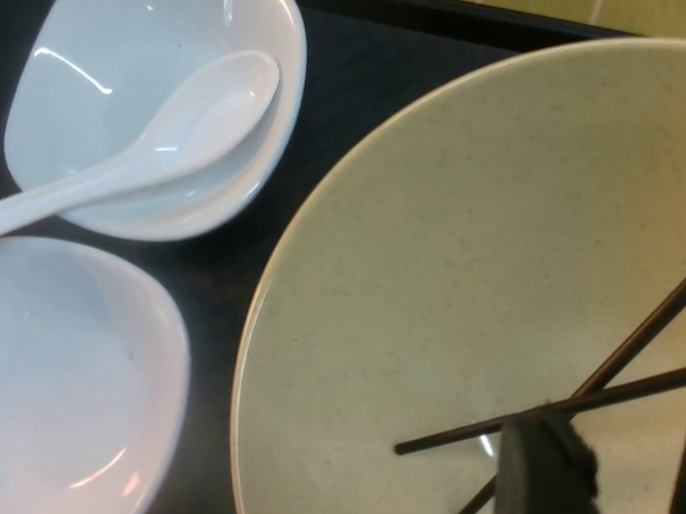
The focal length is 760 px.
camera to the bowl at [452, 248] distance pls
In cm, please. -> 25.8 cm.
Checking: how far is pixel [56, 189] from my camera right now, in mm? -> Estimated at 296 mm.
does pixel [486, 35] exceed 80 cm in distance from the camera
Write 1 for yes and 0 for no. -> 0
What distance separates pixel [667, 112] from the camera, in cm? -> Around 23.3 cm.
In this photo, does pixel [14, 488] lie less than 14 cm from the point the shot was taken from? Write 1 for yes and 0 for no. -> 0
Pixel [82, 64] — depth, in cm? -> About 32.1 cm from the camera.
